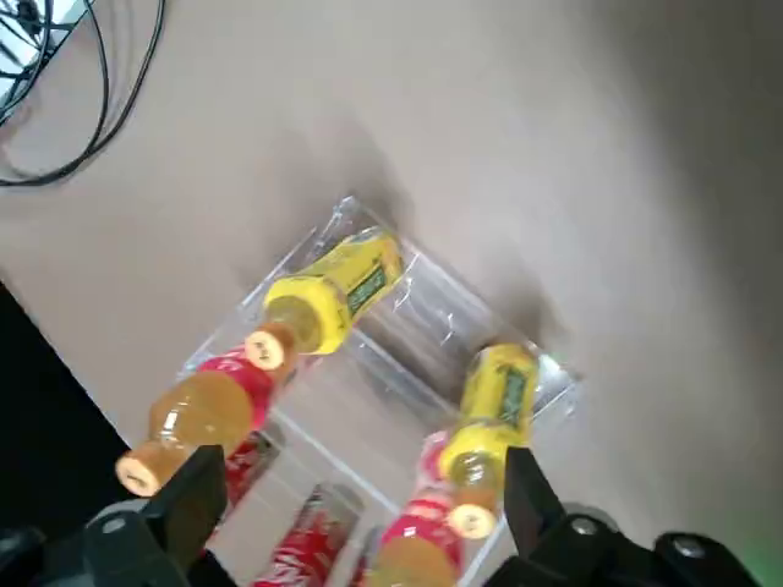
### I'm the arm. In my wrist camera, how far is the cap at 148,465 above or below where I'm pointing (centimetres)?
down: 6.6 centimeters

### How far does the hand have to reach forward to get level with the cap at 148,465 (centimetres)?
12.0 centimeters

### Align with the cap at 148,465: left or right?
left

